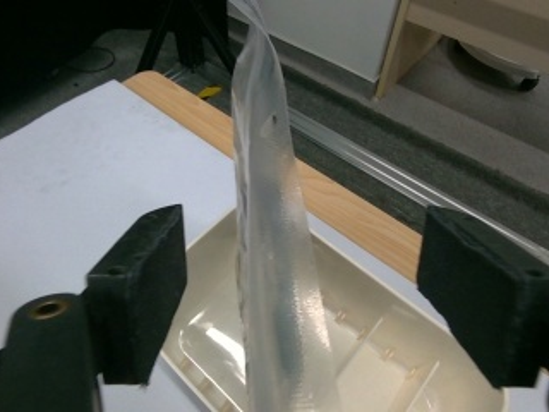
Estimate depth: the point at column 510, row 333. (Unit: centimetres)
6.8 centimetres
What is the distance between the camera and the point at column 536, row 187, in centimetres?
121.6 centimetres
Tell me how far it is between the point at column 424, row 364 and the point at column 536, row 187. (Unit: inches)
47.2 inches
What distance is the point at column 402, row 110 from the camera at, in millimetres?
1431 millimetres
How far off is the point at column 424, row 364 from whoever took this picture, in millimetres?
288 millimetres
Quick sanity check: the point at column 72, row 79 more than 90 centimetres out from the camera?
Yes
